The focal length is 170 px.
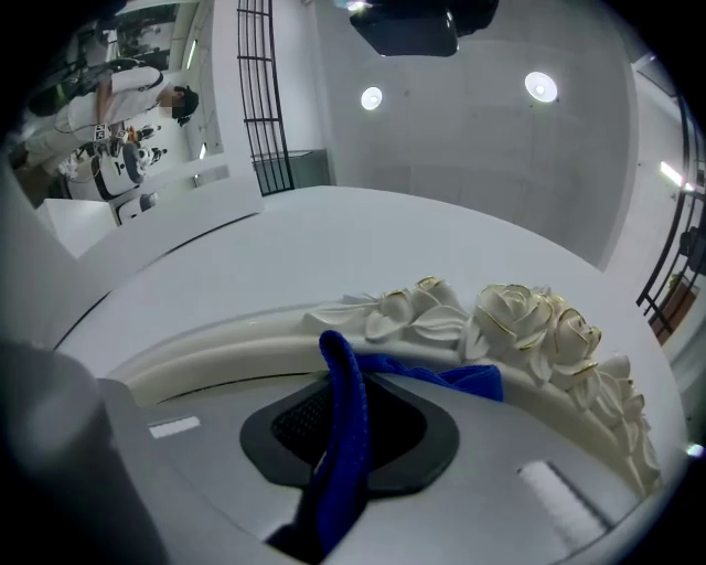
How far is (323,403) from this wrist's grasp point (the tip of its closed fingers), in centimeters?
2.9

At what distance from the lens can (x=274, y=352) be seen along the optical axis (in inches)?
4.18

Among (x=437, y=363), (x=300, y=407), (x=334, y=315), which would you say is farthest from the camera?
(x=334, y=315)

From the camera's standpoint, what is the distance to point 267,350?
0.349 ft

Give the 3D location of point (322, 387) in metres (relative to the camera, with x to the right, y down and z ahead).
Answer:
(-0.016, 0.056, 0.083)

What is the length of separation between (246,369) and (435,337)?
5.22 inches

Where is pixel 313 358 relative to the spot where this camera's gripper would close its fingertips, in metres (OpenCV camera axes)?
(-0.019, -0.004, 0.000)

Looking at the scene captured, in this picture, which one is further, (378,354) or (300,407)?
(378,354)

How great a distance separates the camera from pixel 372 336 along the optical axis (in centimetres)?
10.2

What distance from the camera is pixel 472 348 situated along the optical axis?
0.276ft

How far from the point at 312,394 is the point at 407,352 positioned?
2.34 inches

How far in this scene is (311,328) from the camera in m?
0.113

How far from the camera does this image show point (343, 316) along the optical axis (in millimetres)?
115

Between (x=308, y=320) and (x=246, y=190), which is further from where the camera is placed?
(x=246, y=190)

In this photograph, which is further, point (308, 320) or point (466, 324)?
point (308, 320)

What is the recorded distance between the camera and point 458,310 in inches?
3.84

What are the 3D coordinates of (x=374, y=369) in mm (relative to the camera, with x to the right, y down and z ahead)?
(15, 53, 101)

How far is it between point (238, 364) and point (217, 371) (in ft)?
0.073

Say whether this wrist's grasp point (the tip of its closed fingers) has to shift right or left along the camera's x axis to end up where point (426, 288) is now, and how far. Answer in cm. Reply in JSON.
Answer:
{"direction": "right", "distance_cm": 5.8}

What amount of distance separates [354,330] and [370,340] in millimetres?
12

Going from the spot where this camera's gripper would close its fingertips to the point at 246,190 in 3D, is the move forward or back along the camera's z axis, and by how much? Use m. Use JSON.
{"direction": "forward", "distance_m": 0.698}

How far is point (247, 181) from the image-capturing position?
0.791 meters

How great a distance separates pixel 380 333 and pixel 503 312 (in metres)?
0.083

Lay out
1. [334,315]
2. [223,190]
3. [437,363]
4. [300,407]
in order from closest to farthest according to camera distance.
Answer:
[300,407], [437,363], [334,315], [223,190]

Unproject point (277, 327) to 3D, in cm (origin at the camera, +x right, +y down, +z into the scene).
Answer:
(-5.5, 3.0, 11.6)

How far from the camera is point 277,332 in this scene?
11.3 cm
